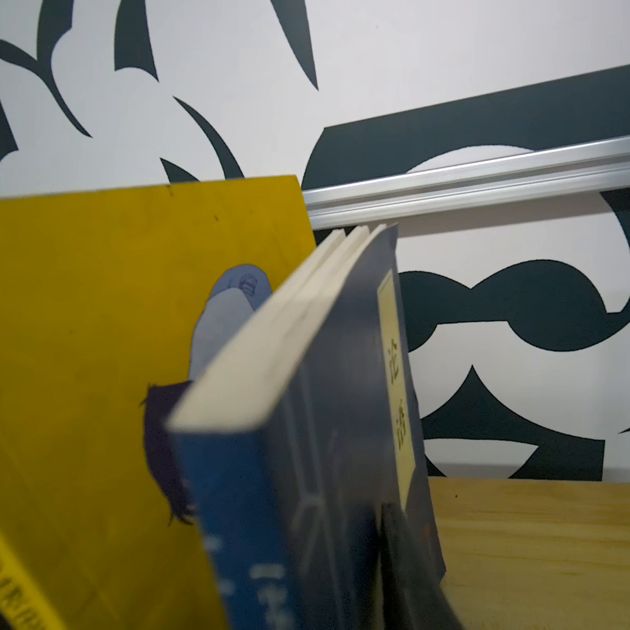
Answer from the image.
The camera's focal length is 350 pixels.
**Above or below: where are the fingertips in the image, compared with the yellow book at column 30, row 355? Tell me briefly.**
The fingertips appear below the yellow book at column 30, row 355 in the image.

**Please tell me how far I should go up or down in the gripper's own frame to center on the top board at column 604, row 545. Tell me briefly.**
Go 112 mm down.

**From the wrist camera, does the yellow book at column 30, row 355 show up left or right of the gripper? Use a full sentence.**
In this image, the yellow book at column 30, row 355 sits on the gripper's left.

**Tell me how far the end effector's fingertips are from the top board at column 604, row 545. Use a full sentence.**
Right now, the top board at column 604, row 545 is 197 mm from the gripper tips.

